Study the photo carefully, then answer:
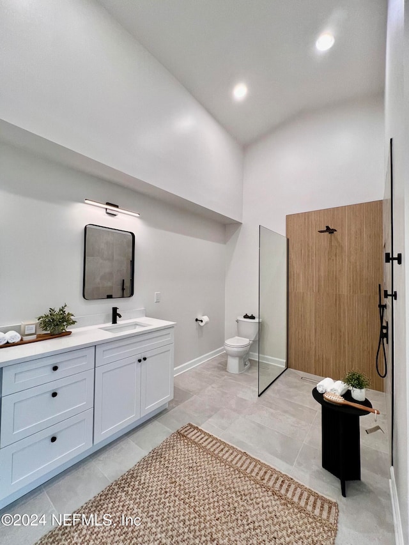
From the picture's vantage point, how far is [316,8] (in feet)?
6.51

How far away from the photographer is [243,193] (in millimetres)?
3938

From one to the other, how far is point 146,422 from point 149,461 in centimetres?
48

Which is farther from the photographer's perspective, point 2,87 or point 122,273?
point 122,273

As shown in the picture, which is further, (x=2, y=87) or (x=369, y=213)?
(x=369, y=213)

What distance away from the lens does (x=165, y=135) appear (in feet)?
8.22

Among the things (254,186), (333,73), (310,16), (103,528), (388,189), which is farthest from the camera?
(254,186)

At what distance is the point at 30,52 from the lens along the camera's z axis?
155cm

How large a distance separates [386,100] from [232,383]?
11.2 ft

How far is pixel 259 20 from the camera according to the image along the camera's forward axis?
2.08 meters

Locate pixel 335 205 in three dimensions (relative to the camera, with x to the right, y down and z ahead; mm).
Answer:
(1716, -877, 3035)

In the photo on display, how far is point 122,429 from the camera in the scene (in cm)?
192

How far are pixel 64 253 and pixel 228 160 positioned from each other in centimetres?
272

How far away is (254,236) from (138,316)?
7.38 feet

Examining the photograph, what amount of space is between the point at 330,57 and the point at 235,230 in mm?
2337

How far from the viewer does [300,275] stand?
3.28 m

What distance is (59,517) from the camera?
50.7 inches

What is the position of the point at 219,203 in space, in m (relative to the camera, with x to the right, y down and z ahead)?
(0.22, -1.01, 3.40)

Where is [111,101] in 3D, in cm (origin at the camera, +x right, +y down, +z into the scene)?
(-80, -147, 200)

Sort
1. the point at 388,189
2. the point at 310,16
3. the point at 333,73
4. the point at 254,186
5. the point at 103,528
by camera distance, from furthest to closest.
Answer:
the point at 254,186 > the point at 333,73 > the point at 310,16 > the point at 388,189 > the point at 103,528

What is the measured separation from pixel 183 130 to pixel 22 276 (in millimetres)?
2270

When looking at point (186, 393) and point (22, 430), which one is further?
point (186, 393)

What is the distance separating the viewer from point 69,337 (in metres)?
1.80
